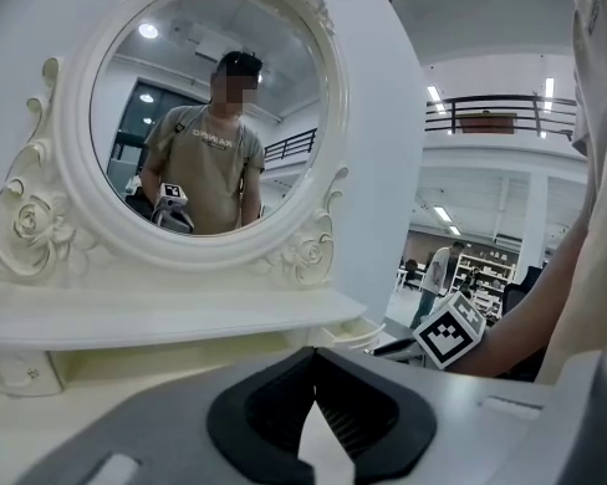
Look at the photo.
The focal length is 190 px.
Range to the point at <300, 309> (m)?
0.344 meters
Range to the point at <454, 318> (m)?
0.182 meters
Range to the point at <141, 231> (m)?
0.226 meters
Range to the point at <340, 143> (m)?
0.431 meters
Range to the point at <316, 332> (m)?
0.338 meters
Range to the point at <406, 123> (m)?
0.694 meters
